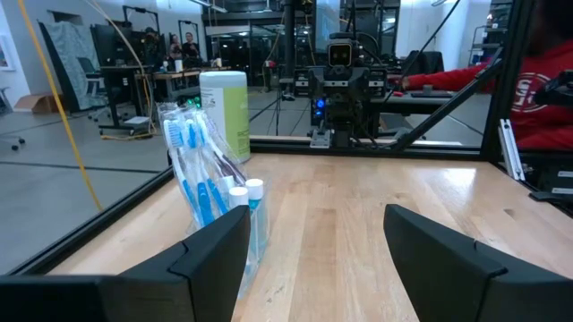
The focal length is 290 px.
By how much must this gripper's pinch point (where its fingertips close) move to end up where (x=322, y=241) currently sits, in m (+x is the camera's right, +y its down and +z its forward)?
(0.037, 0.091, 0.297)

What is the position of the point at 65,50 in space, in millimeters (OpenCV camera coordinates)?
(-3862, -1958, 4955)

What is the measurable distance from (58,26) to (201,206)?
6401 millimetres

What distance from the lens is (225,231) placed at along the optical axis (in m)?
0.080

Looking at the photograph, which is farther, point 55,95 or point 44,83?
point 44,83

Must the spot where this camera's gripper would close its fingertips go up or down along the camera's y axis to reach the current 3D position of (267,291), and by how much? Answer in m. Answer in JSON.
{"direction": "down", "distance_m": 0.123}

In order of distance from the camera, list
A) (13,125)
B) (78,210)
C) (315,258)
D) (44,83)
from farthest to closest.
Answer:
1. (44,83)
2. (13,125)
3. (78,210)
4. (315,258)

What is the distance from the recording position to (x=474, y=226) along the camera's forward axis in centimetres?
43.6

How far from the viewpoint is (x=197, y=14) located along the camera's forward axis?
208.10 inches

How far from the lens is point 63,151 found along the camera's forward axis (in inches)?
137.30

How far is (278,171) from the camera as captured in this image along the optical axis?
652 mm

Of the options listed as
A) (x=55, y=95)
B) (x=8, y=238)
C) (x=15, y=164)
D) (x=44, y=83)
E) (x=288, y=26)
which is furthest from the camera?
(x=44, y=83)

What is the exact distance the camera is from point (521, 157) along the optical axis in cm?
67.5

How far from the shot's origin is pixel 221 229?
0.082 metres

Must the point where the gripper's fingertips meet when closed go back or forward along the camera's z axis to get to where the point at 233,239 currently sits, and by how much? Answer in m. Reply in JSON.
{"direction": "back", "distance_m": 0.026}

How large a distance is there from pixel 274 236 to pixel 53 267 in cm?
27.8

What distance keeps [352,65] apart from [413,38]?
4683 millimetres

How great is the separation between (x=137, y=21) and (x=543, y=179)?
5857mm

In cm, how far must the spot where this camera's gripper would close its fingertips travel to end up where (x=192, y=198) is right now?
21.7

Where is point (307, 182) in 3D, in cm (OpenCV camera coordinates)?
(3.8, 3.8, 59.8)

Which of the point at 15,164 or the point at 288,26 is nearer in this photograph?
the point at 288,26

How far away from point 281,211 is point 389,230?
39.1 cm

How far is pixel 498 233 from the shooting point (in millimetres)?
420

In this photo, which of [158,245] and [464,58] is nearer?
[158,245]

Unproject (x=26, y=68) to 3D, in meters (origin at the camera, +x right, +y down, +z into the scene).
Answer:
(-4.381, -1.589, 4.784)

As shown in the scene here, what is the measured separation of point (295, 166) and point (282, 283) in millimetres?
367

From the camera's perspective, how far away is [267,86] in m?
5.574
